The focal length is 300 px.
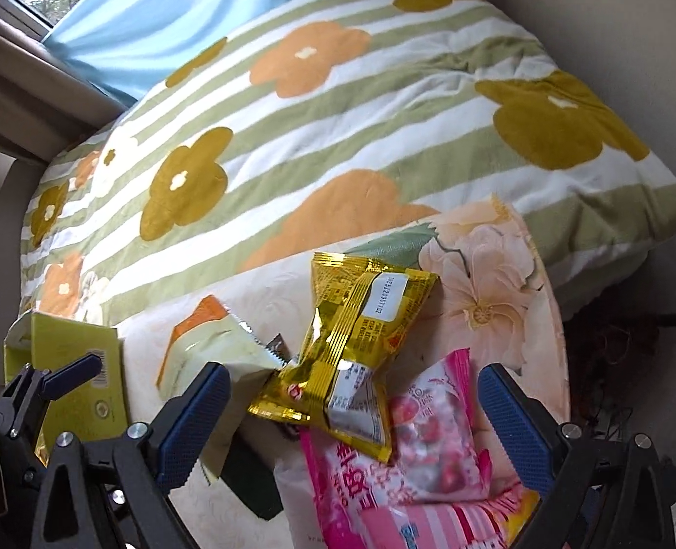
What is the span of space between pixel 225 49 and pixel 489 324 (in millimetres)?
919

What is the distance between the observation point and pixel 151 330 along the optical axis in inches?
10.15

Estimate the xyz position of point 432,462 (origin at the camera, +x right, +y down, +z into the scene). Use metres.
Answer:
(0.046, 0.093, 0.122)

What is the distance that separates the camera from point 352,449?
0.141 meters

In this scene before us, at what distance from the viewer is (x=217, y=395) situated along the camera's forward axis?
0.097 m

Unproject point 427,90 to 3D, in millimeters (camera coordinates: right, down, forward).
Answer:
(141, -303, 407)

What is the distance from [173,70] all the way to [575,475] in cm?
118.8

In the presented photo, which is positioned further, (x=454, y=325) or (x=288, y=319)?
(x=288, y=319)

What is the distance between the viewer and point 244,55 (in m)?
0.594

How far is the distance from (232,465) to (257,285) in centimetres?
15.0

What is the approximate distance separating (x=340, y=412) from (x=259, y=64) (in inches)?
28.96

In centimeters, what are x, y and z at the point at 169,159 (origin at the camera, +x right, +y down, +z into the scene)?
(-40.2, -27.5, 59.2)

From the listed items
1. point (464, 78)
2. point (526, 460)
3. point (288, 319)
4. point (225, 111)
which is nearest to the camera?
point (526, 460)

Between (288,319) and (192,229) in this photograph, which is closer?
(288,319)

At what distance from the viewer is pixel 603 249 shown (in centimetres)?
25.7

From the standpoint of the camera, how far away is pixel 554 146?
275 mm

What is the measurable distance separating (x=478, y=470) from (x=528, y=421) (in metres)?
0.073

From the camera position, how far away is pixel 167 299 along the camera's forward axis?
0.471 m

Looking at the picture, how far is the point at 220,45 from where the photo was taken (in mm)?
647

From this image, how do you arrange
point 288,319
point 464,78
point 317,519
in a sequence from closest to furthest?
point 317,519, point 288,319, point 464,78

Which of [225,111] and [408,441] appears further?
[225,111]

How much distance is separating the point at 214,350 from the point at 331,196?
266 mm

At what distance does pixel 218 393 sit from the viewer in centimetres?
9.8
